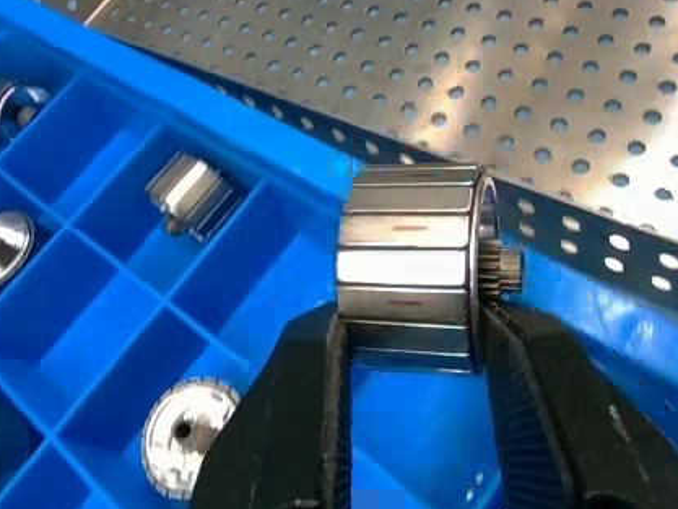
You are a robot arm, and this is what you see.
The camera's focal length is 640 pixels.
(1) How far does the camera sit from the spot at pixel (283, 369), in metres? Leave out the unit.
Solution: 0.081
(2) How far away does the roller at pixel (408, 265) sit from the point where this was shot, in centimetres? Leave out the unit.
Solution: 9.4
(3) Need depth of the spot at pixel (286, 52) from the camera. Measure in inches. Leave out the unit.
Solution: 13.2
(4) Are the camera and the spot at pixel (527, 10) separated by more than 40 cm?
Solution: No.
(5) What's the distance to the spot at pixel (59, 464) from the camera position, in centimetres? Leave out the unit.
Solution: 19.9
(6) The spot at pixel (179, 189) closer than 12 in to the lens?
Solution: Yes.
